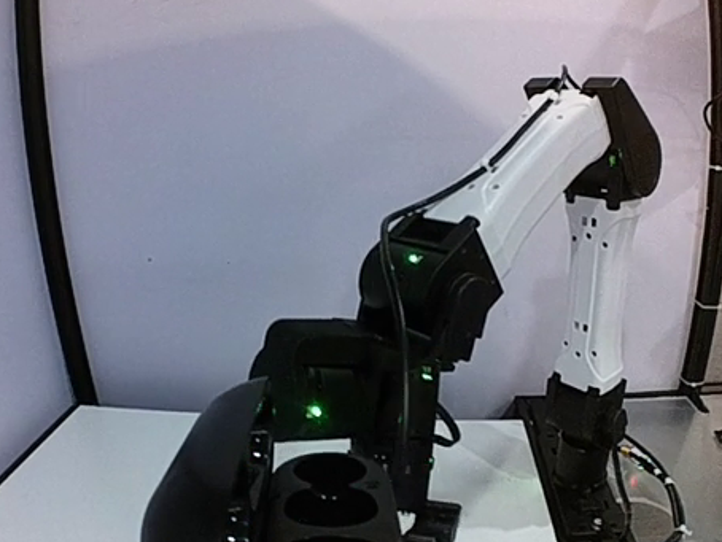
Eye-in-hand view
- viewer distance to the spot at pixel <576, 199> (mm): 486
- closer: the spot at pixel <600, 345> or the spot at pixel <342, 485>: spot at pixel <342, 485>
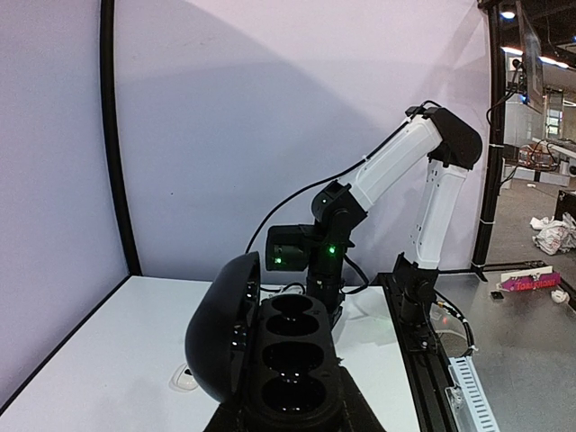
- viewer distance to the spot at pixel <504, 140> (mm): 603
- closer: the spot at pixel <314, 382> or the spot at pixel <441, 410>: spot at pixel <314, 382>
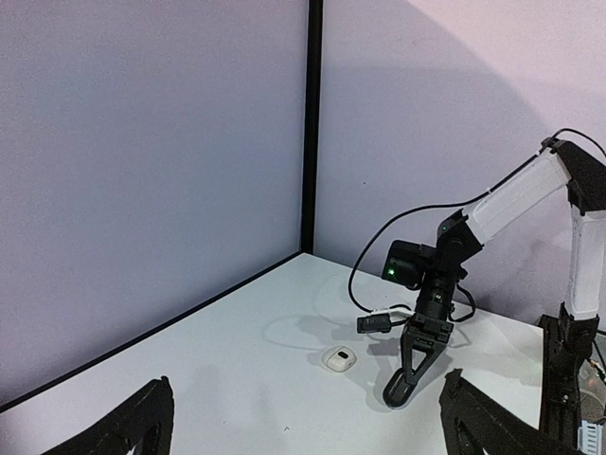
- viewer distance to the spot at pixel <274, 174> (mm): 846
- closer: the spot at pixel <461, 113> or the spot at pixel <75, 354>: spot at pixel <75, 354>
